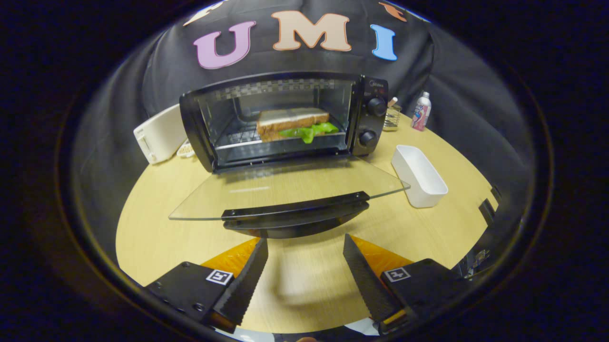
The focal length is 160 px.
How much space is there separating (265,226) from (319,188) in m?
0.160

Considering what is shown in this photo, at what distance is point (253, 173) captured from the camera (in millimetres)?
308

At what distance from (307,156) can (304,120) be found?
0.081 meters

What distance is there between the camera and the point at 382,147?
0.382 meters

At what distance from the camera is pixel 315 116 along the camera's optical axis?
24.0cm

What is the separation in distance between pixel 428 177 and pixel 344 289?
0.280 m

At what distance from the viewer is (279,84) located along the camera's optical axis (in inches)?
7.35

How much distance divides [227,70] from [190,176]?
0.539m

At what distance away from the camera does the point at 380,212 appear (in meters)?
0.227

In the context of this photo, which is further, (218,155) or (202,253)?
(218,155)

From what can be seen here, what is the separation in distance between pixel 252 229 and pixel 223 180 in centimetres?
21.8

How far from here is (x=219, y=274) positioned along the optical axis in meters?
0.061

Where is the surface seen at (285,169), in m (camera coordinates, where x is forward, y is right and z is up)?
(0.316, -0.046, 0.019)

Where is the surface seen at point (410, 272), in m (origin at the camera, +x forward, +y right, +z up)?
(0.057, 0.059, -0.063)

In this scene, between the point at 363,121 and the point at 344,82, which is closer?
the point at 344,82

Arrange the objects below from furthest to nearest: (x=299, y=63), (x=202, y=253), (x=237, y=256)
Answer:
(x=299, y=63) → (x=202, y=253) → (x=237, y=256)

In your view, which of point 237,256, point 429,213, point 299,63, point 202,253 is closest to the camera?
point 237,256

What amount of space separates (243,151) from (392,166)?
31.8 centimetres

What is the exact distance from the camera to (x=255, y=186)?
0.280 m

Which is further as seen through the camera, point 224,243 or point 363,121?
point 363,121

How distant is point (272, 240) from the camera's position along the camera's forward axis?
0.654 ft

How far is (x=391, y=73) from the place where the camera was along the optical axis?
21.55 inches

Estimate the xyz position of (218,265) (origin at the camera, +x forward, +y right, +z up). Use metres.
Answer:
(0.078, -0.062, -0.070)
